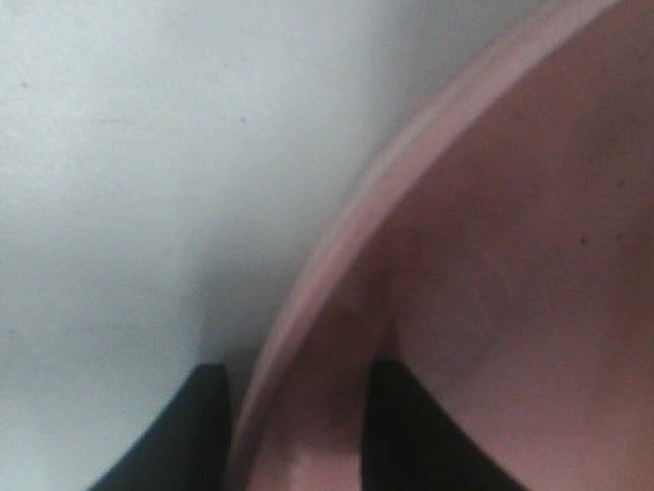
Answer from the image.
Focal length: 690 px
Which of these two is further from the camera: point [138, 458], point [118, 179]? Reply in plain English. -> Point [118, 179] is farther.
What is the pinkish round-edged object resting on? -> A pale grey surface
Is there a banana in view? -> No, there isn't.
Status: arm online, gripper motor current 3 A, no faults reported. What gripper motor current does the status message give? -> 3 A
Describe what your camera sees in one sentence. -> A blurry close-up shows part of a pinkish, curved-rimmed object against a pale grey surface, with two dark gripper fingers at the bottom edge.
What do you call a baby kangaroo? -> A joey
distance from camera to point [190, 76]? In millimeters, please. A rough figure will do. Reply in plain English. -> About 104 mm from the camera.
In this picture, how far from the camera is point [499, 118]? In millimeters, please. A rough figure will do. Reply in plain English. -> That's 97 mm.
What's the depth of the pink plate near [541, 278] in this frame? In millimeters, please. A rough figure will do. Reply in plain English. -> About 108 mm.
